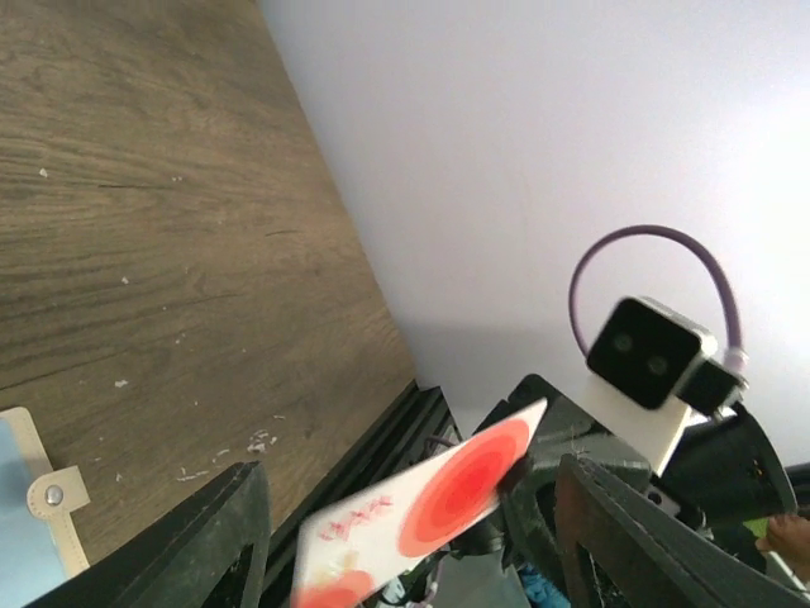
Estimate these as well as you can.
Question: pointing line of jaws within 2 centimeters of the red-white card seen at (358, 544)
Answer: no

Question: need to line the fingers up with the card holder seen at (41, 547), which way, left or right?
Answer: Left, judging by the image.

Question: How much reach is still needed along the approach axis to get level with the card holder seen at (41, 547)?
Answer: Approximately 10 centimeters.

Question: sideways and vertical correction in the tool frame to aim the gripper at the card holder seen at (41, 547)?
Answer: It's 19 centimeters left and 14 centimeters down.

